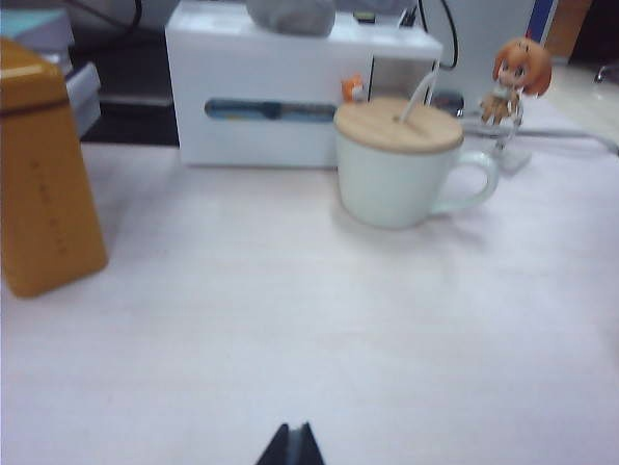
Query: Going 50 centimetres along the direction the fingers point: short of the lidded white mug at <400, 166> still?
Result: No
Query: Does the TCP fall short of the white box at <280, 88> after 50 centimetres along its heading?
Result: No
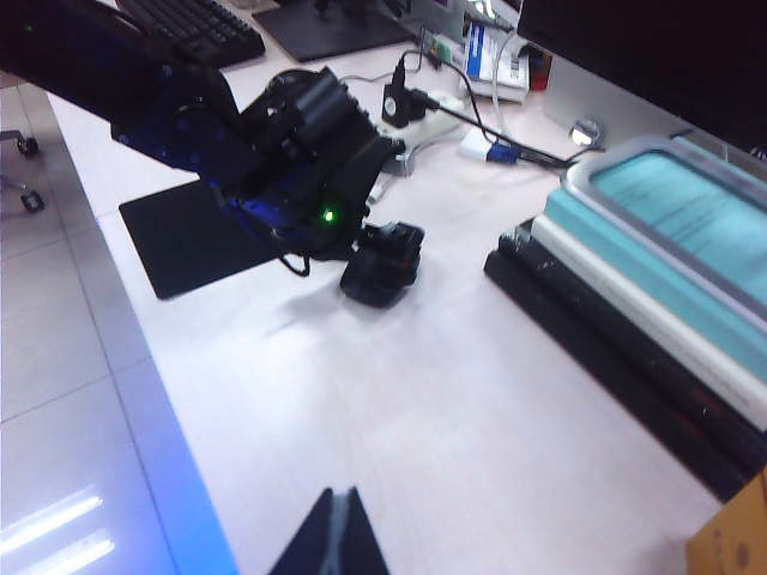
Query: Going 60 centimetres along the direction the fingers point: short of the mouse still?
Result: No
